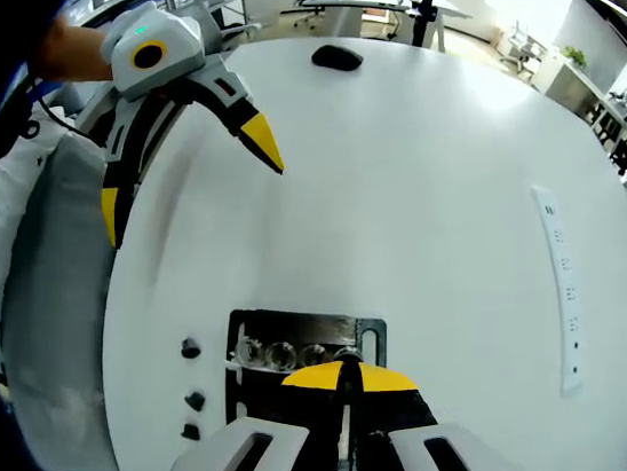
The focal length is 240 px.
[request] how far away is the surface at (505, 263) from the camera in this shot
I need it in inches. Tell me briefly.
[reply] Somewhere near 8.1 inches.
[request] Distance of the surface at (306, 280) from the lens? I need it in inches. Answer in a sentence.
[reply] The depth is 8.5 inches.
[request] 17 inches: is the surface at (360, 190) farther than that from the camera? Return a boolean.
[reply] False
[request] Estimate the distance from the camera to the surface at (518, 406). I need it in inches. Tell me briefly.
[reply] Roughly 5.3 inches from the viewpoint.
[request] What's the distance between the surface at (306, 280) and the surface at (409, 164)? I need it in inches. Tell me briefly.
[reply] Best guess: 7.1 inches.
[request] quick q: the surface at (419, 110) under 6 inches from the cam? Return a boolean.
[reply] False
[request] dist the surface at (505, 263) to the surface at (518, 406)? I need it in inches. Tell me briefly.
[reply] Approximately 6.6 inches.
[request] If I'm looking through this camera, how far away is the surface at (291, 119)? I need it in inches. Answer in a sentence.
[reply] I'd estimate 12.1 inches.
